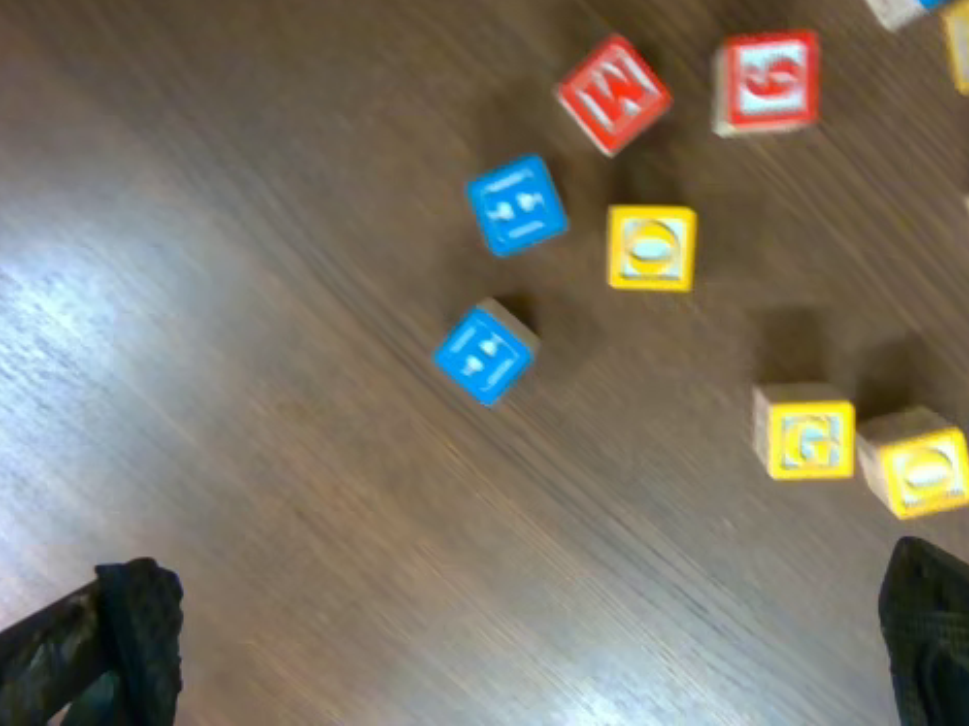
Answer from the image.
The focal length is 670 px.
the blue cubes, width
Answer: 1.2 inches
